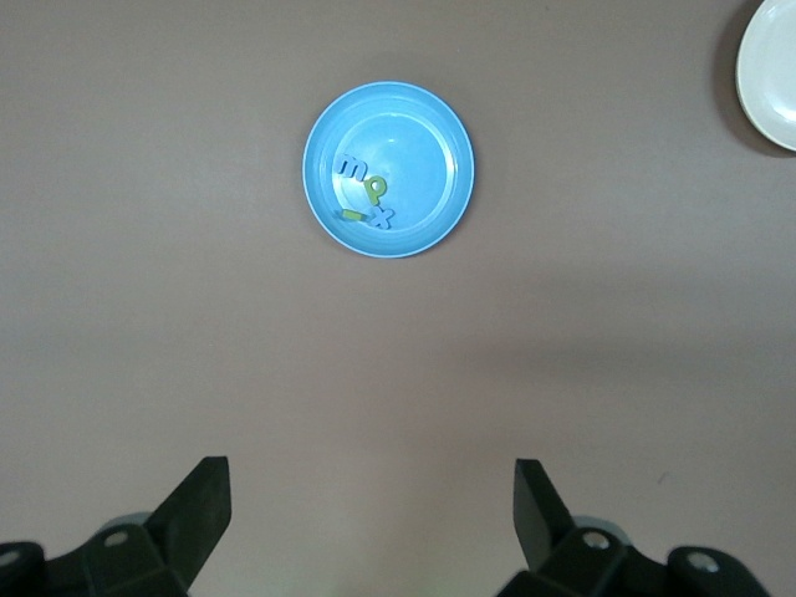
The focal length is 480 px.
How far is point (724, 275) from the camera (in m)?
0.587
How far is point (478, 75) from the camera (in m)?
0.559
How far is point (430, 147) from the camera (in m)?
0.566
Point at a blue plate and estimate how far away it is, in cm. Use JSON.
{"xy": [388, 154], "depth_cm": 57.2}
